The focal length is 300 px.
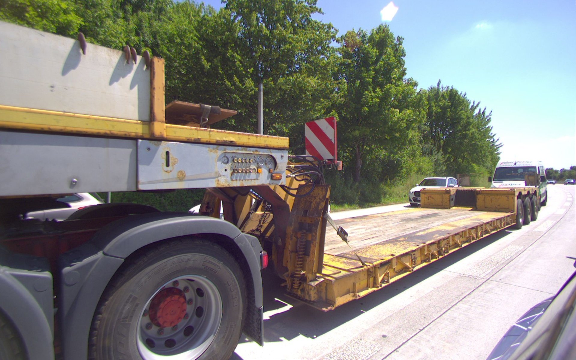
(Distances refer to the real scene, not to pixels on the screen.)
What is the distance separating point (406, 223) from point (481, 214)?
2836 millimetres

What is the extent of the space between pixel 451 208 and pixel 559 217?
508cm

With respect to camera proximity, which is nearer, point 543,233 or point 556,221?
point 543,233

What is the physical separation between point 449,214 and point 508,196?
2.49 metres

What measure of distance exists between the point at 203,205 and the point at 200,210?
4.3 inches

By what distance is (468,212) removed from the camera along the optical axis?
8.12 metres

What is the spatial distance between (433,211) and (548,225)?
163 inches

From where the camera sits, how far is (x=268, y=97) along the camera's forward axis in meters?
2.96

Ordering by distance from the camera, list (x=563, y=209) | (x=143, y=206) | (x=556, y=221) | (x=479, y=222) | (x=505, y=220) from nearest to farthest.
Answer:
(x=143, y=206) < (x=479, y=222) < (x=505, y=220) < (x=556, y=221) < (x=563, y=209)

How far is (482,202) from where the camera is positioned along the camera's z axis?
9177mm

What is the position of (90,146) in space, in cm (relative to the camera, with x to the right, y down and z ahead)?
(-245, -36, 376)

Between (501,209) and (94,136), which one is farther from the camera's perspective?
(501,209)

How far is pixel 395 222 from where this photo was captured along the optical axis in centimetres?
631

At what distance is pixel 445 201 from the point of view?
9972mm

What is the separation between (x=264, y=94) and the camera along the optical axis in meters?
3.04

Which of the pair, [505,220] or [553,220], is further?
[553,220]

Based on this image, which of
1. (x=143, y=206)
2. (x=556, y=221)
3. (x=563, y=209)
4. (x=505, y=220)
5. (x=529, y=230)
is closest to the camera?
(x=143, y=206)

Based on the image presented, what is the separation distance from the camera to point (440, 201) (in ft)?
33.1

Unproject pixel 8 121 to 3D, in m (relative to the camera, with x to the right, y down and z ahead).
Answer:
(-1.39, -0.27, 1.51)

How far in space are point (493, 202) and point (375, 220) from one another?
475cm

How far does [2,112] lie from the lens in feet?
4.49

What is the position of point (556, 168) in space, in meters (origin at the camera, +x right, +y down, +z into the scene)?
(10.01, -0.29, 10.92)

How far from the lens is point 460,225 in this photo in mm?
5753
